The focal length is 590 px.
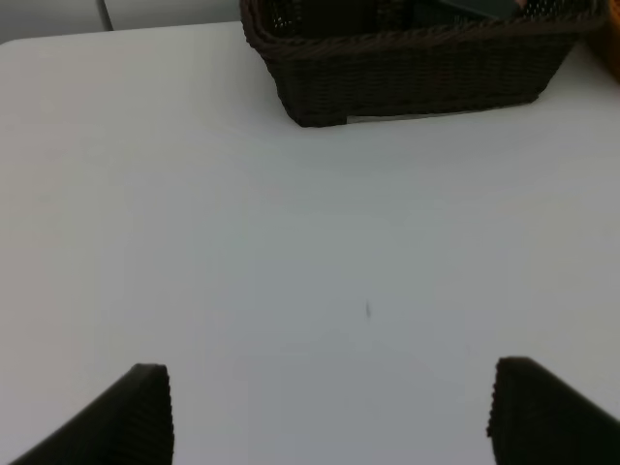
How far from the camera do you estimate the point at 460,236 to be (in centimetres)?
45.0

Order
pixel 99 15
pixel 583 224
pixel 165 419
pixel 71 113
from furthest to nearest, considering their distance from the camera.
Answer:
pixel 99 15 → pixel 71 113 → pixel 583 224 → pixel 165 419

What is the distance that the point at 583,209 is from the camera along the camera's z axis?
46.5cm

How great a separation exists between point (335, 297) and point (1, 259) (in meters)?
0.249

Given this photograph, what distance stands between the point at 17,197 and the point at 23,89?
13.2cm

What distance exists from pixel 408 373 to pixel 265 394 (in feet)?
0.307

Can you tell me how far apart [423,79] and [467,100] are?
5.3cm

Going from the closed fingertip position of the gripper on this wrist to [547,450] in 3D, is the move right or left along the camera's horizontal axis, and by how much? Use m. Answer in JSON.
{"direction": "right", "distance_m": 0.035}

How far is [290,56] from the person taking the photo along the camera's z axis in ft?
1.463

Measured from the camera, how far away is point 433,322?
16.04 inches

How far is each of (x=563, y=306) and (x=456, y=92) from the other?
205 millimetres

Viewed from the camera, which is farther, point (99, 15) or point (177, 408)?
point (99, 15)

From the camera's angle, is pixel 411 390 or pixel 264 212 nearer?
pixel 411 390

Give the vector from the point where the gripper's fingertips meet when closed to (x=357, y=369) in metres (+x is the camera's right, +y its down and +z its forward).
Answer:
(0.025, 0.057, 0.263)

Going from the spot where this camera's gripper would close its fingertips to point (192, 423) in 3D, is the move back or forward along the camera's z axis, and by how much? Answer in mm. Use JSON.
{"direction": "forward", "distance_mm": 243}

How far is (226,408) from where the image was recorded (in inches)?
14.66

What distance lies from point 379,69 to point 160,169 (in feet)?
0.648

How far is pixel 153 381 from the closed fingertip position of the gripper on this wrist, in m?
0.036

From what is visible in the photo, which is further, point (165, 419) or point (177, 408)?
point (177, 408)

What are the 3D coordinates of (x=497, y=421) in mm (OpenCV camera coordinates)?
(37, 37, 119)

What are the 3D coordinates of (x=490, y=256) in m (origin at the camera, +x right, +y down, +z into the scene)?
(0.131, 0.014, 0.439)

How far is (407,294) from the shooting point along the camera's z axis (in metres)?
0.420

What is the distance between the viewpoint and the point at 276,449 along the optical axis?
358 millimetres

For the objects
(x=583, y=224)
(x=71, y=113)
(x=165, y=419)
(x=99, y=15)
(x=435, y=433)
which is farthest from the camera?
(x=99, y=15)

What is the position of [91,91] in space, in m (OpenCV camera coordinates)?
(-0.207, -0.134, 0.548)

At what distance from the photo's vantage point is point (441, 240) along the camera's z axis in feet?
1.467

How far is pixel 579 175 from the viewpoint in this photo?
0.486m
